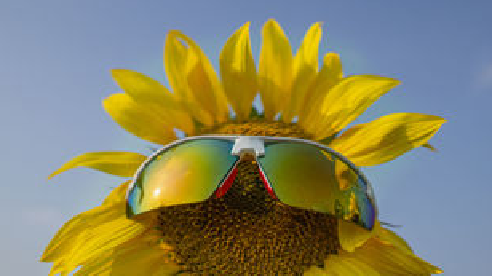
(1) Could you tell me how long the mirrored lens at column 318, row 182 is in the real world, in inches?
Solution: About 2.8in
